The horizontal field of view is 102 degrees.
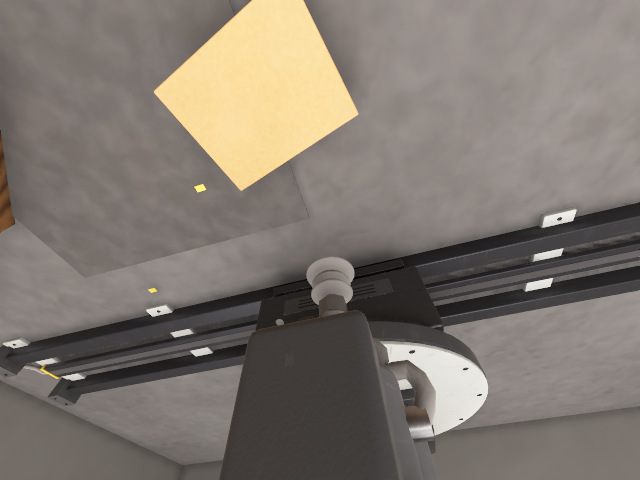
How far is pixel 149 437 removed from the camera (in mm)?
1189

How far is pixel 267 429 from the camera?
0.049 meters

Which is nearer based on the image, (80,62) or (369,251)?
(80,62)

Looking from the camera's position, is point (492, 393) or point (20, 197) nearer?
point (20, 197)

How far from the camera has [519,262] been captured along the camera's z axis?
1.977ft

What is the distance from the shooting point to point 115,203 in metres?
0.482

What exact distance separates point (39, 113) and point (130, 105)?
0.141 metres

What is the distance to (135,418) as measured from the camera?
1.061m

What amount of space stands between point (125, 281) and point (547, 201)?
3.039 feet

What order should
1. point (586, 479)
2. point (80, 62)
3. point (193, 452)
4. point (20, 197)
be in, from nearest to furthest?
point (80, 62) < point (20, 197) < point (586, 479) < point (193, 452)

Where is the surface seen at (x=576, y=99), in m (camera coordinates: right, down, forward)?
(0.400, -0.219, 0.402)

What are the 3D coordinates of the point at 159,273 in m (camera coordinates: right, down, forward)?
(-0.369, 0.077, 0.594)

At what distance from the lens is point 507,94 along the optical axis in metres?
0.396

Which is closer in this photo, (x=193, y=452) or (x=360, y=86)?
(x=360, y=86)

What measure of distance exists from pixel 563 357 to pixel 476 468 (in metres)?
0.658

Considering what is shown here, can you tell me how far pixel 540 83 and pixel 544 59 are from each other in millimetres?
31

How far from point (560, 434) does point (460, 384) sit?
4.063ft

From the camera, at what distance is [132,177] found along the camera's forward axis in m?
0.453

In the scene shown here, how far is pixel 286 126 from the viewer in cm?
30.3

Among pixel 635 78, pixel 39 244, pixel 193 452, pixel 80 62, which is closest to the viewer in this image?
pixel 80 62

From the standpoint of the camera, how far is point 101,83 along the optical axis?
1.215ft

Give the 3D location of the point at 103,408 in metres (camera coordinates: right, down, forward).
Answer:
(-0.838, 0.652, 0.999)

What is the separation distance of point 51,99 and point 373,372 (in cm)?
57.2
